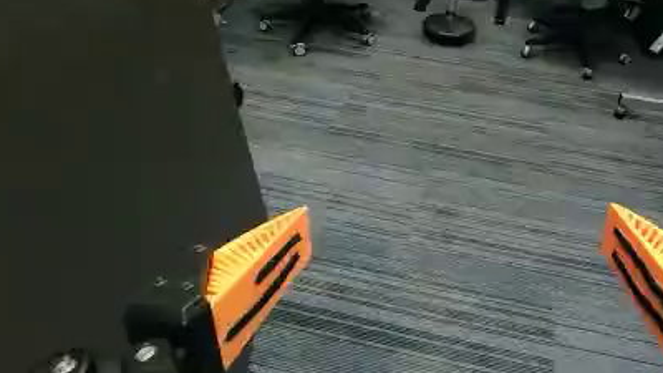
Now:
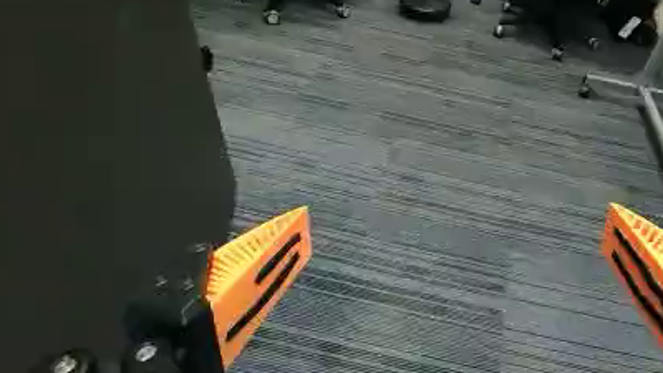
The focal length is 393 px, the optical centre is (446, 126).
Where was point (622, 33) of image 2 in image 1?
[654, 48]
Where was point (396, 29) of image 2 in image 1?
[422, 54]
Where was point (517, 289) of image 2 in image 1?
[565, 334]
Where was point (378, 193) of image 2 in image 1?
[414, 230]
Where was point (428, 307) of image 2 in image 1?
[472, 357]
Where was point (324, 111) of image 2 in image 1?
[354, 144]
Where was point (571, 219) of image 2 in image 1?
hidden
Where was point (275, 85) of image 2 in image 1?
[305, 118]
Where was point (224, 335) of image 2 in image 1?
on the gripper
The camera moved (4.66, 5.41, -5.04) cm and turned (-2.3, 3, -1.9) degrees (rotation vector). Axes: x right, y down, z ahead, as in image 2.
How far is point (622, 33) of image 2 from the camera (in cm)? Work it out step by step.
Same point in image 1: (654, 48)
Lens distortion: small
Corrected for the turn = (654, 48) rotated by (2.3, -3, 1.9) degrees = (633, 40)
Disparity in x = 633 - 622 = 11 px
Pixels from centre = 633 - 446 = 187 px
Depth = (focal length * move right - pixels from centre * move ahead) / disparity = (393 * 4.66 - 187 * (-5.04)) / 11 = (1831.38 - (-942.48)) / 11 = 2773.86 / 11 = 252.2 cm
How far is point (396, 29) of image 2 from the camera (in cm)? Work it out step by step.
Same point in image 1: (422, 54)
Lens distortion: small
Corrected for the turn = (422, 54) rotated by (2.3, -3, 1.9) degrees = (404, 36)
Disparity in x = 404 - 396 = 8 px, too small to triangulate
Depth ~ 220.7 cm
